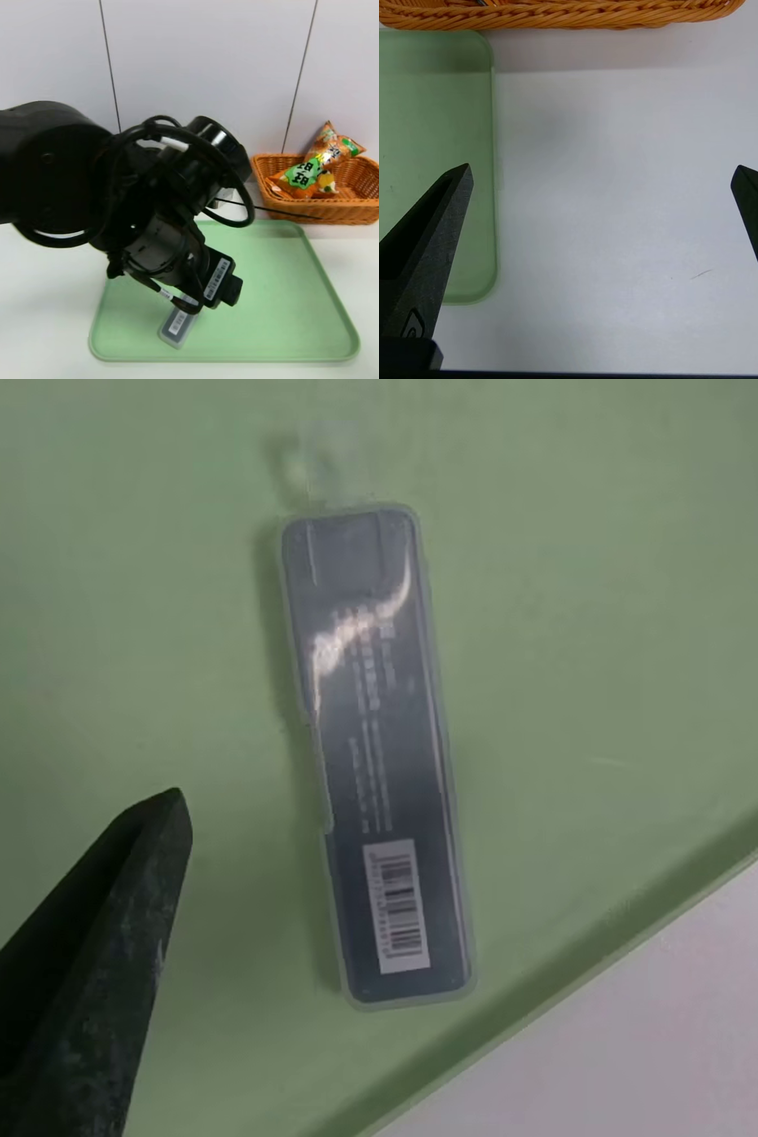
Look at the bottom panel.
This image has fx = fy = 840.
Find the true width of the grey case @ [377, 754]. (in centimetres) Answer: 3.3cm
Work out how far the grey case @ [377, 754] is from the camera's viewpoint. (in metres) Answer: 0.208m
